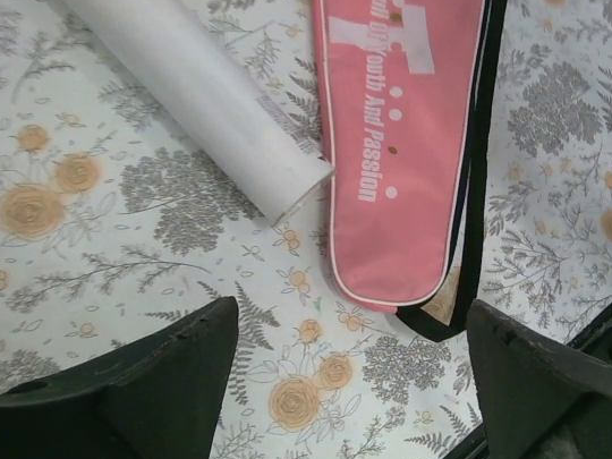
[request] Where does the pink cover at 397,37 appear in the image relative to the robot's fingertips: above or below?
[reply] above
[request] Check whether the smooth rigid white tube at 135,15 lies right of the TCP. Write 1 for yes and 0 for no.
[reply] 0
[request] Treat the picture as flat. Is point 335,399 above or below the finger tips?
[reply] below
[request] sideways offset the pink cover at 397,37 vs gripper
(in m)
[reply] right: 0.040m
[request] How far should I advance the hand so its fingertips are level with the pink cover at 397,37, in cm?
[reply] 35.3cm
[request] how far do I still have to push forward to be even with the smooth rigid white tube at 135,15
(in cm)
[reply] 24.3cm
